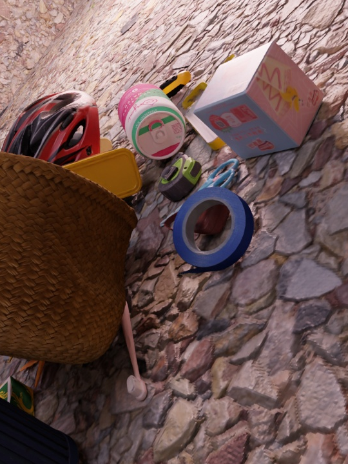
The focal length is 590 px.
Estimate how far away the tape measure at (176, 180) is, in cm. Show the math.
Edge pixels: (193, 158), (165, 197)
Physical size ~ 6.5 cm
Apparent size = sqrt((193 - 165)**2 + (197 - 158)**2) = 48 px
Depth = focal length * physical size / apparent size = 590 * 6.5 / 48 = 79.9 cm
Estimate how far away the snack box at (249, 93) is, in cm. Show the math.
Edge pixels: (219, 65), (300, 145)
Physical size ~ 13.0 cm
Apparent size = sqrt((300 - 219)**2 + (145 - 65)**2) = 114 px
Depth = focal length * physical size / apparent size = 590 * 13.0 / 114 = 67.3 cm
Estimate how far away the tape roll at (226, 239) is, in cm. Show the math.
Edge pixels: (213, 186), (213, 271)
Physical size ~ 9.1 cm
Apparent size = 271 - 186 = 85 px
Depth = focal length * physical size / apparent size = 590 * 9.1 / 85 = 63.2 cm
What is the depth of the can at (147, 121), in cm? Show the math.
Edge pixels: (152, 84), (152, 159)
Physical size ~ 12.0 cm
Apparent size = 159 - 84 = 75 px
Depth = focal length * physical size / apparent size = 590 * 12.0 / 75 = 94.4 cm
